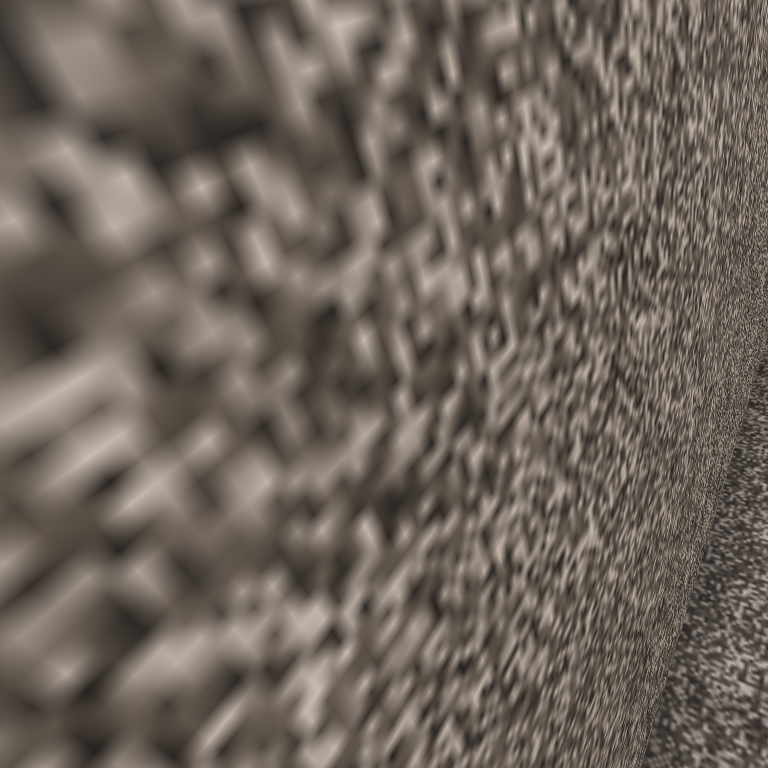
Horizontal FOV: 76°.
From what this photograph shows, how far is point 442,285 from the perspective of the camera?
96 millimetres

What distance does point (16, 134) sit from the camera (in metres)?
0.044

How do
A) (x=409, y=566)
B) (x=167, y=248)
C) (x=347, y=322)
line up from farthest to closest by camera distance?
(x=409, y=566)
(x=347, y=322)
(x=167, y=248)

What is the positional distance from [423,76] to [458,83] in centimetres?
1.1

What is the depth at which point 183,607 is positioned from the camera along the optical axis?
6.4 centimetres

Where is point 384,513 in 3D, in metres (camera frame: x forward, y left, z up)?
(0.093, 0.000, -0.025)

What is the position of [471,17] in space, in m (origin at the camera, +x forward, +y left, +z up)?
(0.090, -0.016, 0.068)

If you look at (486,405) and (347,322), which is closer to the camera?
(347,322)

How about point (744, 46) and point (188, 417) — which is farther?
point (744, 46)

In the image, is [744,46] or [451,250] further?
[744,46]

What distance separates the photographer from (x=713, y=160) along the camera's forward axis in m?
0.273

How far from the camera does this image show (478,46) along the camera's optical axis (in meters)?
0.093

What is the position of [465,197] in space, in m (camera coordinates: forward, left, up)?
(0.098, -0.016, 0.037)

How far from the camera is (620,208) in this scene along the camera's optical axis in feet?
0.552

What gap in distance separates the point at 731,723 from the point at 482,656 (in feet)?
1.520

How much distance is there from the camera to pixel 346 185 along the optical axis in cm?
7.4

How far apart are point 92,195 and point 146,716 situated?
2.45 inches

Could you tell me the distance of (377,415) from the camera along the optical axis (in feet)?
0.286

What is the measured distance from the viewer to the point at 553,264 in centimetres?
13.4

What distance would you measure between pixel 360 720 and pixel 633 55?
0.200m

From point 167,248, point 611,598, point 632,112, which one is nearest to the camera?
point 167,248

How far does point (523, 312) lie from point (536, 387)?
0.080 feet

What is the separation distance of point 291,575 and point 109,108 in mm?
65
